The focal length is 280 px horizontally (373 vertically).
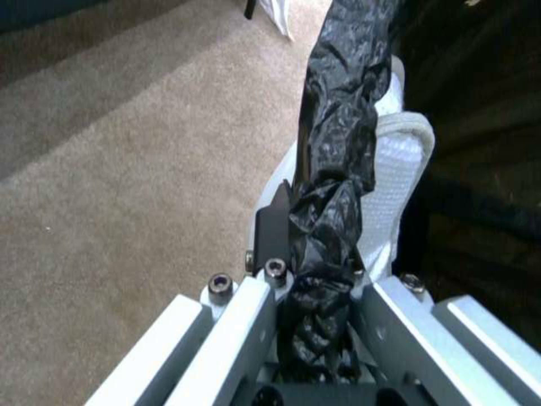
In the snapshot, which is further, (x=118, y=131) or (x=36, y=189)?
(x=118, y=131)

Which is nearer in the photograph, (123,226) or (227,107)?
(123,226)

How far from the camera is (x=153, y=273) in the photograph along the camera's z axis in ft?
1.443

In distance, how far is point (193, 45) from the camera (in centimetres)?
68.9

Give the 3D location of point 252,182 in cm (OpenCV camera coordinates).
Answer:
(-3.5, -3.3, 59.3)

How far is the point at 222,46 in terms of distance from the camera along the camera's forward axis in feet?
2.406

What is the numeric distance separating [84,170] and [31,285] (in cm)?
15.5

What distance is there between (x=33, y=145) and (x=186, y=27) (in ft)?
1.353

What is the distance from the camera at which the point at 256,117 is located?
0.677 m

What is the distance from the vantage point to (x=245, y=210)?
21.98 inches

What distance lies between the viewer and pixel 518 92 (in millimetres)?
178

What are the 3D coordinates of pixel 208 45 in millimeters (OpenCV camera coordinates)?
(-157, -306, 712)

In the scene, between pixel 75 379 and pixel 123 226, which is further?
pixel 123 226

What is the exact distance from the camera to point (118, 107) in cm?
53.4

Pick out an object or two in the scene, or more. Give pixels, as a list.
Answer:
- crinkled black liner (338, 141)

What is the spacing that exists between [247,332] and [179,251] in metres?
0.428

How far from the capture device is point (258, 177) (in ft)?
1.984

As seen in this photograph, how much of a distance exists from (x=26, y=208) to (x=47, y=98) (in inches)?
6.65
